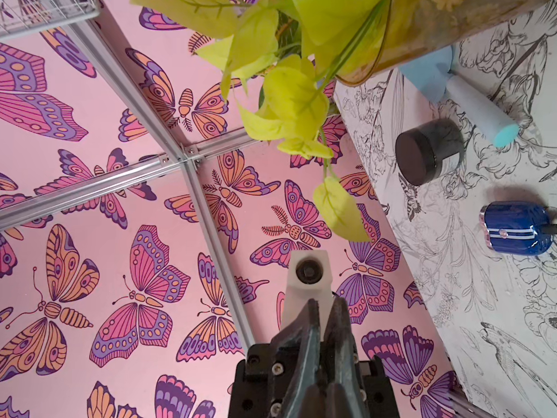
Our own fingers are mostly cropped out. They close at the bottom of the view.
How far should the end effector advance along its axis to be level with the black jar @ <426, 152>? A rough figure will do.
About 31 centimeters.
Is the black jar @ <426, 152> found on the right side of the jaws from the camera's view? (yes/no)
yes
